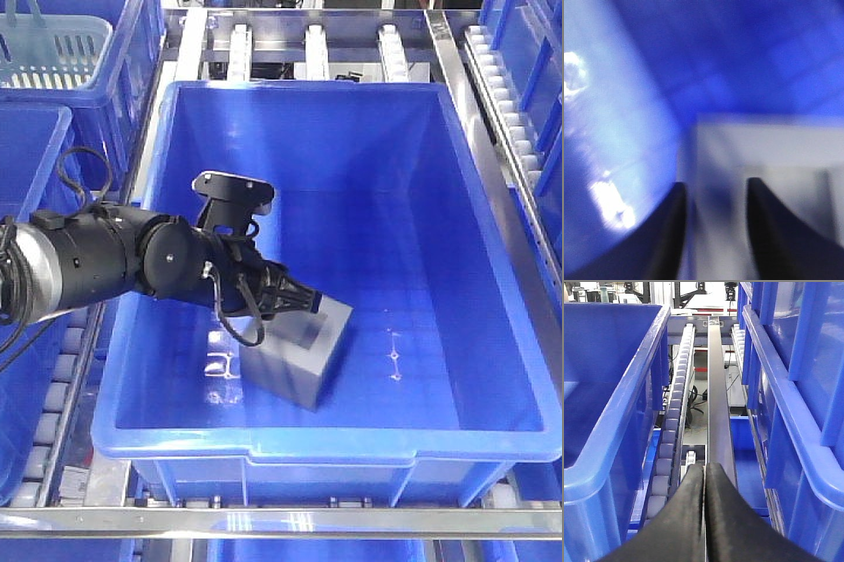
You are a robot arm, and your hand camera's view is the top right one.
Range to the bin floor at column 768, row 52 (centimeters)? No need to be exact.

25 cm

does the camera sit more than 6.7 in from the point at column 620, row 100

Yes

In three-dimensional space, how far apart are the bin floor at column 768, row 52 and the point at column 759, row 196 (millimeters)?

169 mm

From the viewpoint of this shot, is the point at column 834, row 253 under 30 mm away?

No

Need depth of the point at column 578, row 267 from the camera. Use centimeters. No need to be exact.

6 cm

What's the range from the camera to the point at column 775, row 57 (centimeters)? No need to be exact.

25 cm

